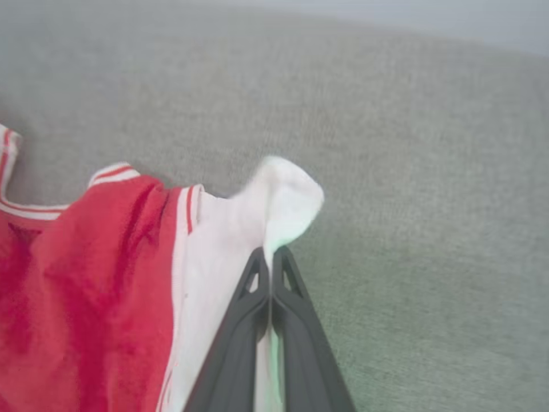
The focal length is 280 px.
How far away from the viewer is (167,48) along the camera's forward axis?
9.07 inches

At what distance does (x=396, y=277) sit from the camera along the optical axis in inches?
6.54

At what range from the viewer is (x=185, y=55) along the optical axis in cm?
22.6

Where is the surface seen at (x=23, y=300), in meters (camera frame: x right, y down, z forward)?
(-0.135, 0.051, 0.143)

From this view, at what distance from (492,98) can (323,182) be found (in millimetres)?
143

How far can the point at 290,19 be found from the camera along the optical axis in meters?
0.238

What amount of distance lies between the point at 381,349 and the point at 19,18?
0.428m

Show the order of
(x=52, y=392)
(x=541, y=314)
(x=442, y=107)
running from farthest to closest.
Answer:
(x=442, y=107), (x=541, y=314), (x=52, y=392)

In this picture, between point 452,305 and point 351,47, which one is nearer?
point 452,305

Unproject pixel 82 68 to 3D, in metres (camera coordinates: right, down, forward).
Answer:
(-0.162, -0.117, 0.228)

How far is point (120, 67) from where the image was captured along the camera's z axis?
225 mm

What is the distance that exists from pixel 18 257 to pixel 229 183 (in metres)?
0.129

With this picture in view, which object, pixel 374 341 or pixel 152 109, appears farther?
pixel 152 109

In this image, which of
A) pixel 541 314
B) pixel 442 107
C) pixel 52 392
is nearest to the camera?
pixel 52 392

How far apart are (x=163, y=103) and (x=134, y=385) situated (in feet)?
0.598

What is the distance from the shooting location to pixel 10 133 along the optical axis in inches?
7.31

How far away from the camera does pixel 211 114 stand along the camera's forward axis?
0.203 meters

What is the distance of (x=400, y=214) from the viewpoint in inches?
6.96

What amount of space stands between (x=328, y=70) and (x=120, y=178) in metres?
0.168

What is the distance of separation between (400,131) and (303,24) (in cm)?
12.5

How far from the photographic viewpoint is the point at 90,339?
0.137 metres

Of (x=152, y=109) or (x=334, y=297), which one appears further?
(x=152, y=109)

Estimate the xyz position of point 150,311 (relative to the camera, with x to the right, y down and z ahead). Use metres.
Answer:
(-0.064, 0.054, 0.143)
